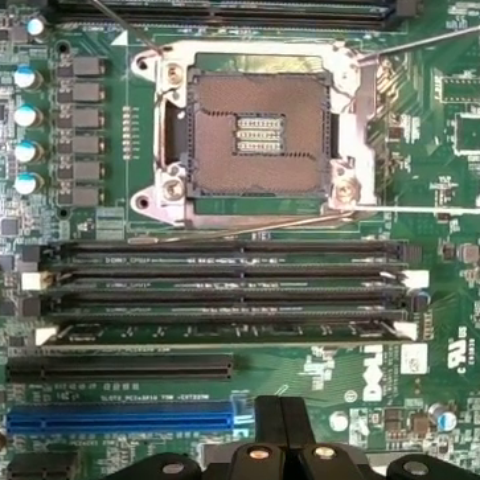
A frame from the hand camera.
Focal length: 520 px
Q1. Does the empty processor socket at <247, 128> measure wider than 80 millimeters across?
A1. No

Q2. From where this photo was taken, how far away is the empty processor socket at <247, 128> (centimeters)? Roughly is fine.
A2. 22

